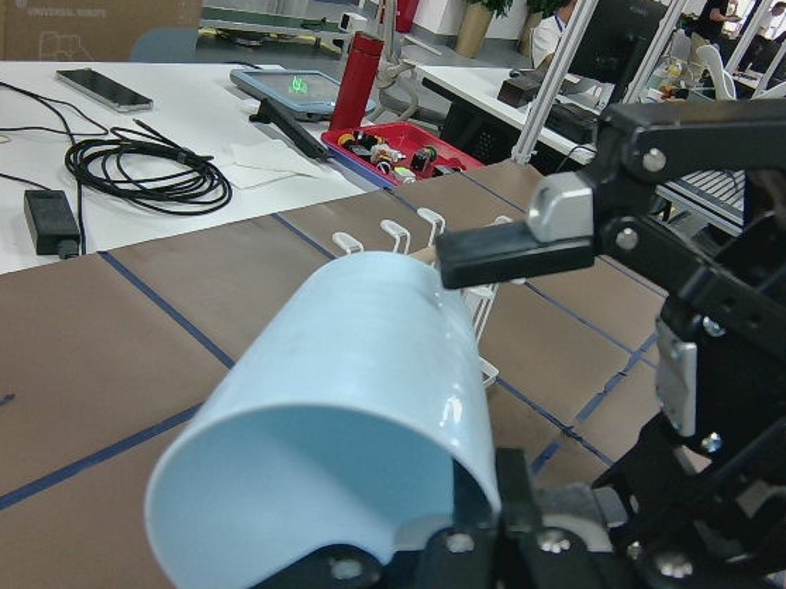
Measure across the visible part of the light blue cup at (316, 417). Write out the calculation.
True size ≈ 6.7 cm
Opposite edges: (175, 441), (482, 389)
Size in the image = √((482 − 175)² + (441 − 389)²) = 311 px
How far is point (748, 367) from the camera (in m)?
0.18
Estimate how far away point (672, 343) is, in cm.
18.0
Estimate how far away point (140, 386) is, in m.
0.56
